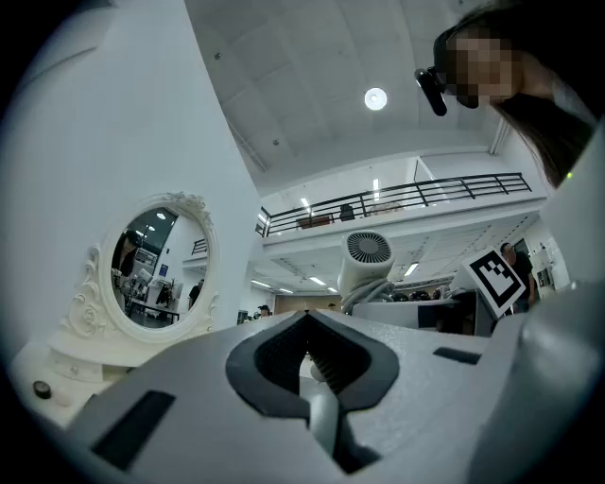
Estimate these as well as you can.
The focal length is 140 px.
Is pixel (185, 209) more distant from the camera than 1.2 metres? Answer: No
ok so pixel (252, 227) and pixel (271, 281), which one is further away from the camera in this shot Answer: Pixel (271, 281)
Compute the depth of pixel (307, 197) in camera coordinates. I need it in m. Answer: 5.23 metres
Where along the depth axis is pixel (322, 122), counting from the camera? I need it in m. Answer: 3.40 metres
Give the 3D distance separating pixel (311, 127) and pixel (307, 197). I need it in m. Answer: 2.39 metres
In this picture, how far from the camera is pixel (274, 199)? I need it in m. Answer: 5.33 metres
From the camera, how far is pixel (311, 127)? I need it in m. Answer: 3.55 metres
